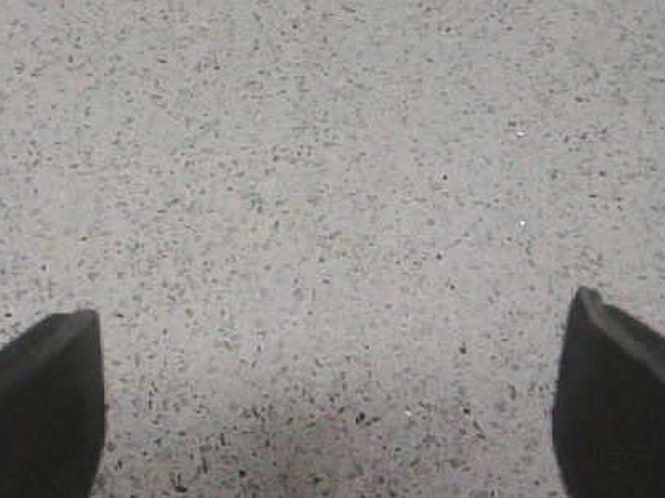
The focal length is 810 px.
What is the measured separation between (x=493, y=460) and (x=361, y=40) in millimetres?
165

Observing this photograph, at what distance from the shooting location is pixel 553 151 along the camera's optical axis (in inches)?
12.11

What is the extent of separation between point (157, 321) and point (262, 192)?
0.058m

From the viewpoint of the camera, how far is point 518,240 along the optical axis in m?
0.290

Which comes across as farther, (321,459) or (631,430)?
(321,459)

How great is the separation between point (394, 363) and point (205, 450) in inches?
2.54

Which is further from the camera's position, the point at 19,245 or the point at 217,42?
the point at 217,42

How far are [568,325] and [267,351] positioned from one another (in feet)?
0.517

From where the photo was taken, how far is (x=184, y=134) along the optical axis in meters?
0.293

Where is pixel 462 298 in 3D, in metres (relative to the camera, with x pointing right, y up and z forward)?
(0.044, -0.017, 0.278)

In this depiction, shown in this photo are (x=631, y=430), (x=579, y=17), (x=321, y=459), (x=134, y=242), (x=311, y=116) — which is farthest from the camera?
(x=579, y=17)

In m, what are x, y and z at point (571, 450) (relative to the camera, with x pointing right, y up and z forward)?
(0.032, -0.027, 0.112)

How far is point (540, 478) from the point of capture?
0.256 meters

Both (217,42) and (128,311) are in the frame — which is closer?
(128,311)

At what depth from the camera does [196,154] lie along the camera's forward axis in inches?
11.43

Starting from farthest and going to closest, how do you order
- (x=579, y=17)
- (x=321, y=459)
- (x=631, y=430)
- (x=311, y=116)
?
(x=579, y=17)
(x=311, y=116)
(x=321, y=459)
(x=631, y=430)

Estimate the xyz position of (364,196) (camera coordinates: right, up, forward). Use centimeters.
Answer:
(1.2, 1.9, 29.1)

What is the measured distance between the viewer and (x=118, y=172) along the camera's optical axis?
0.284 m

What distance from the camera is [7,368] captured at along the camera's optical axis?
9.5cm

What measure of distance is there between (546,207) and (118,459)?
16.8 centimetres

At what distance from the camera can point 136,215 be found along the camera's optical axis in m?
0.278

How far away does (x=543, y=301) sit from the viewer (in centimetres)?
28.1

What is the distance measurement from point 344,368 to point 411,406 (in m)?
0.024
